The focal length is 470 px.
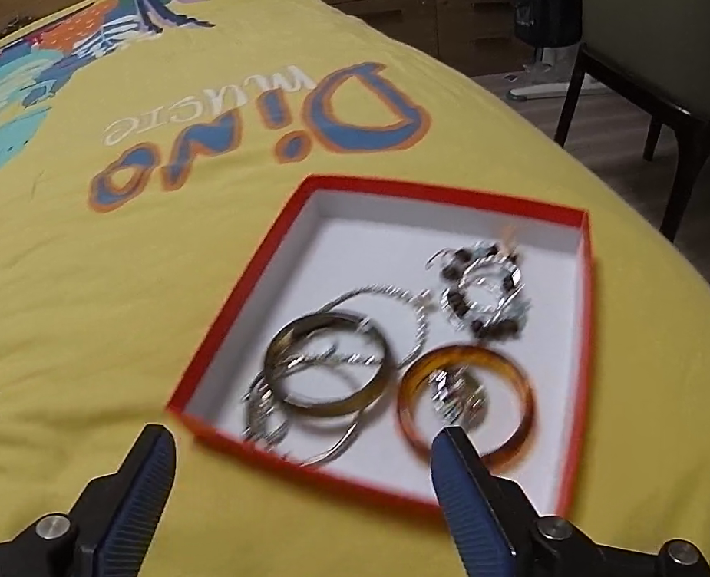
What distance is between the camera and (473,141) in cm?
42.6

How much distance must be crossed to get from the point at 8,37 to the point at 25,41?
0.533ft

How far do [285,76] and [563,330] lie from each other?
0.482 meters

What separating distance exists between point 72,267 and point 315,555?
31.4cm

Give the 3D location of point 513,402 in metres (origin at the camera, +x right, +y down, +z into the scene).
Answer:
(0.087, 0.060, 0.242)

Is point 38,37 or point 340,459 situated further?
point 38,37

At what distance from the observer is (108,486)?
7.8cm

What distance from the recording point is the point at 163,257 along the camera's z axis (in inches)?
13.87

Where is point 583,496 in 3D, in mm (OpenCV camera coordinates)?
(117, 101, 200)

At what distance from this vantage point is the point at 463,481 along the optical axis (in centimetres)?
9.3

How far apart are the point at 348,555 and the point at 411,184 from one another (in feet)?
0.774

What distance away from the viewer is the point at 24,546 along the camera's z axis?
0.183ft

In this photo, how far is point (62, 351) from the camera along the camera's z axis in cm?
29.5

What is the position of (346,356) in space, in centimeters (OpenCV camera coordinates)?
(-0.5, 4.0, 27.5)

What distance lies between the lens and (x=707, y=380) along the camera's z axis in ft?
0.770

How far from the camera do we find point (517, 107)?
5.047ft

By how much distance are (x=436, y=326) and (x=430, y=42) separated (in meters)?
1.637

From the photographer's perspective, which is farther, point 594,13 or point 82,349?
point 594,13

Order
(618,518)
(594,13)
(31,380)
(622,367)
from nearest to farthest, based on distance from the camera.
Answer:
(618,518), (622,367), (31,380), (594,13)

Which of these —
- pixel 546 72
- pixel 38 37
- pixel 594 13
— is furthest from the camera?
pixel 546 72

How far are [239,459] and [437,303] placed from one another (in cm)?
15.1

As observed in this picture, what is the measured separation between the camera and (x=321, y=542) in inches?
7.83

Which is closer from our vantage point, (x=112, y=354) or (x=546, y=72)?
(x=112, y=354)
